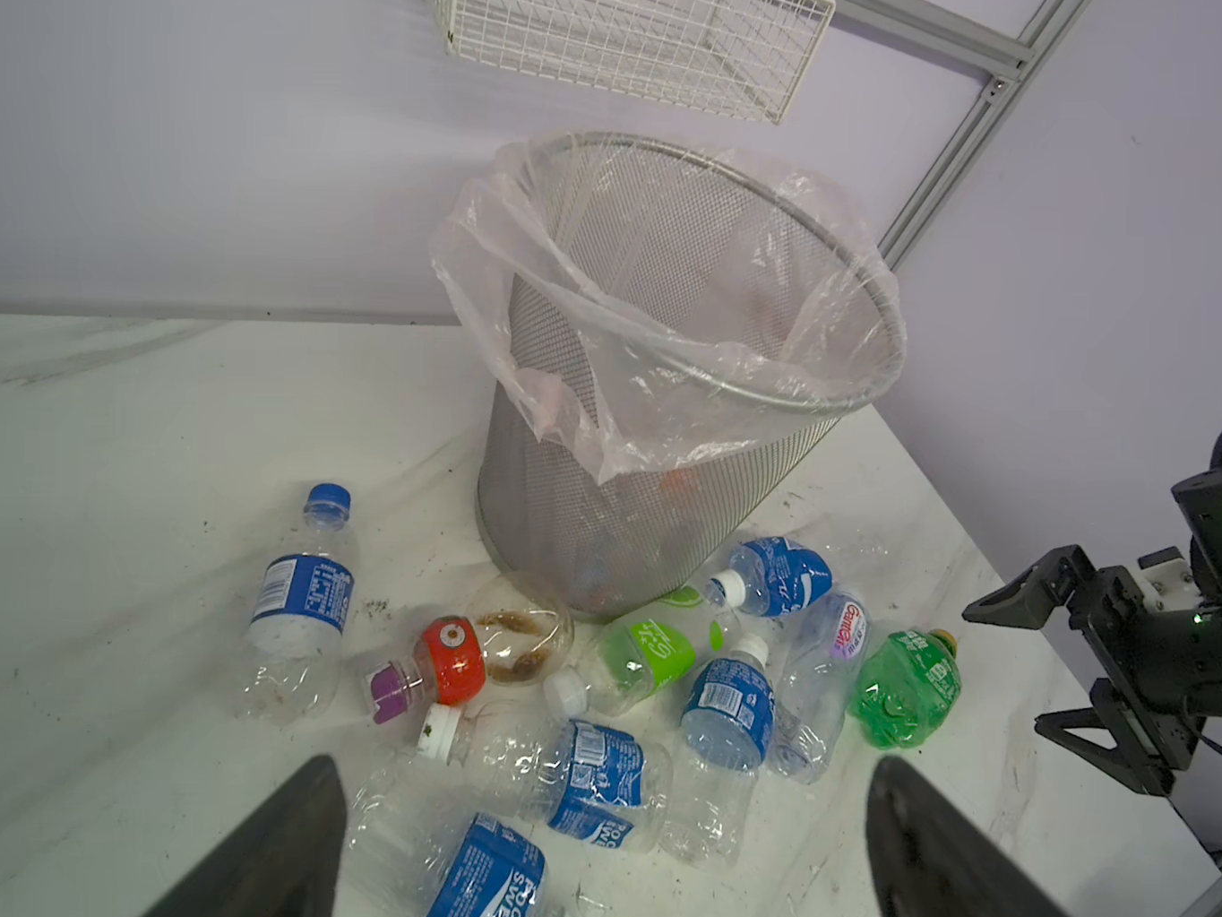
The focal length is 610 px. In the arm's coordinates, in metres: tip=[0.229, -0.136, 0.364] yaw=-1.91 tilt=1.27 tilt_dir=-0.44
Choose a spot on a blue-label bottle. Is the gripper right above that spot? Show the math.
Blue-label bottle: at (480, 886)
Spot straight below the gripper: below the picture
Error right in the picture ≈ 0.025 m
Error up in the picture ≈ 0.045 m
Picture right, in the arm's axes = (cos(yaw), sin(yaw)) = (cos(-1.91), sin(-1.91)) = (-0.333, -0.943)
Picture up, in the arm's axes = (-sin(yaw), cos(yaw)) = (0.943, -0.333)
Move = error right × picture right + error up × picture up = 0.025 × (-0.333, -0.943) + 0.045 × (0.943, -0.333) = (0.034, -0.039) m
Goal = tip + move = (0.229, -0.136) + (0.034, -0.039) = (0.263, -0.175) m
Distance to move = √(0.034² + (-0.039)²) = 0.052 m
Lined up (within 0.02 m)? 0.052 ≥ 0.02, so no
